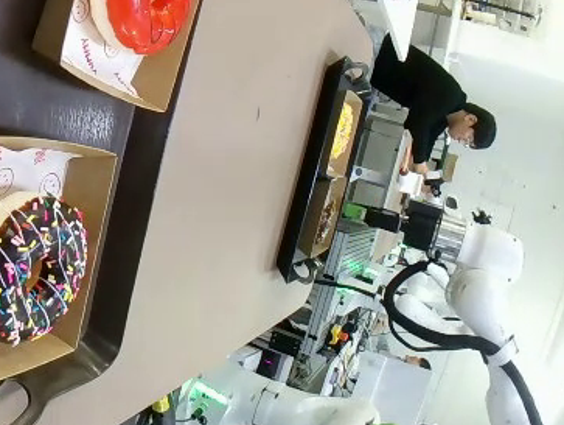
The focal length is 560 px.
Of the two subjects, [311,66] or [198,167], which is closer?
[198,167]

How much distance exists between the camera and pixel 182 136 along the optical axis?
516 millimetres

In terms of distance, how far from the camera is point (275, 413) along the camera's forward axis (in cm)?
109.3

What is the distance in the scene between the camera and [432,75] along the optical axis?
9.051 ft

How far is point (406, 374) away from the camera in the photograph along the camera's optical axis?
280.9 cm

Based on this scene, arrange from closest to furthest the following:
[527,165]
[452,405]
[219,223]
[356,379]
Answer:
1. [219,223]
2. [356,379]
3. [452,405]
4. [527,165]

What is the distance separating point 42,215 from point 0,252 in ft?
0.12

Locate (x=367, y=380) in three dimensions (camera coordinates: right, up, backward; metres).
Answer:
(0.461, -0.873, -2.849)

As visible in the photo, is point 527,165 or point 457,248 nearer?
point 457,248

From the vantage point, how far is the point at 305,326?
2648 millimetres

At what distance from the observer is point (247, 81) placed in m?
0.62

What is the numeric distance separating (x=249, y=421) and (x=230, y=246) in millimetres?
554

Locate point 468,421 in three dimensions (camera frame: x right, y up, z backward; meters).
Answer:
(1.507, -1.607, -4.077)

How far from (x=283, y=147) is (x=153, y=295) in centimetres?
33.7

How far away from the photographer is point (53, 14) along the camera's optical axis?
0.28m

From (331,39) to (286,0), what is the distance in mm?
225

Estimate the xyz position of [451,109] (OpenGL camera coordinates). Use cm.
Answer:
(84.6, 51.5, -269.5)

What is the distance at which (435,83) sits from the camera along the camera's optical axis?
108.14 inches

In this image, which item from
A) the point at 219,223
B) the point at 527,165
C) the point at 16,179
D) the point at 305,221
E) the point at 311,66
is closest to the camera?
the point at 16,179

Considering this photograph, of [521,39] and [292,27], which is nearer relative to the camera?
[292,27]

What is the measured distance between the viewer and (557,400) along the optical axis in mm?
3869

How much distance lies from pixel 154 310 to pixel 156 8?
31.5 centimetres

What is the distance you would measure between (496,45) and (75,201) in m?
4.68
